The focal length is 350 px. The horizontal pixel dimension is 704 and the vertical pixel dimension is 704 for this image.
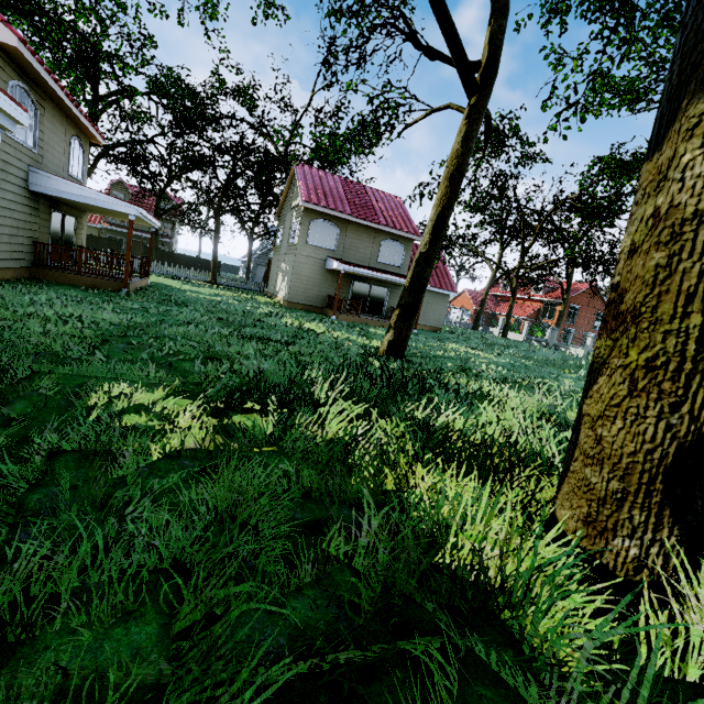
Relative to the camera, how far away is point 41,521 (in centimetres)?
224

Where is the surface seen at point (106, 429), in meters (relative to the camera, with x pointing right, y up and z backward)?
(-2.43, -0.77, -3.47)

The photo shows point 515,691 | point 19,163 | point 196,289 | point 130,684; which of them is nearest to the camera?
point 130,684

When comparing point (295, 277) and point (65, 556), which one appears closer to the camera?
point (65, 556)

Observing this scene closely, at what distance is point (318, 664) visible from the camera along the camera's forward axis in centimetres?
175

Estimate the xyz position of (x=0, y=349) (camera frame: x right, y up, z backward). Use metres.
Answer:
(-4.73, 0.04, -4.73)

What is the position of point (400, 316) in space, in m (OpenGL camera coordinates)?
(1.48, 1.08, -10.66)

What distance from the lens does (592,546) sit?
2670 mm

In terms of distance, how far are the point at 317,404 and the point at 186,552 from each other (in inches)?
118

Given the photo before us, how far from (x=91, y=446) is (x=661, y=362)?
14.2ft

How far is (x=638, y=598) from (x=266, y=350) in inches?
287

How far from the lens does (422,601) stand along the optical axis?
225 cm

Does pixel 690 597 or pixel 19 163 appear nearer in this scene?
pixel 690 597

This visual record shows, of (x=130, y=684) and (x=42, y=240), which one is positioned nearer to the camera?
(x=130, y=684)

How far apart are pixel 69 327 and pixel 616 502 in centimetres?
885

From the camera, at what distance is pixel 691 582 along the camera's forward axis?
8.11 feet

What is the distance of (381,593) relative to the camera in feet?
7.36

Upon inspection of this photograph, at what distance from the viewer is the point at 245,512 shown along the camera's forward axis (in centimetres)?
251

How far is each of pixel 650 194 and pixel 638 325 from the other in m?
0.90

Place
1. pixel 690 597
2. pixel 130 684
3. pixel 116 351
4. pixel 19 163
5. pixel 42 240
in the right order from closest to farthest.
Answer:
pixel 130 684, pixel 690 597, pixel 116 351, pixel 19 163, pixel 42 240

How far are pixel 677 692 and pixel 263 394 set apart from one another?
472 centimetres

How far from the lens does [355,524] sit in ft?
9.38

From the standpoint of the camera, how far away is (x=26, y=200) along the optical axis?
450 inches
